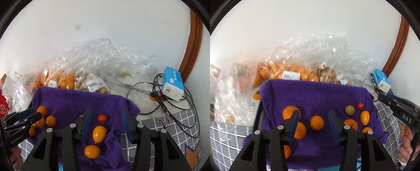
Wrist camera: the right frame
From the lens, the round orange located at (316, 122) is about 0.16 m away.
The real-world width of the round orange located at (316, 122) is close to 0.03 m.
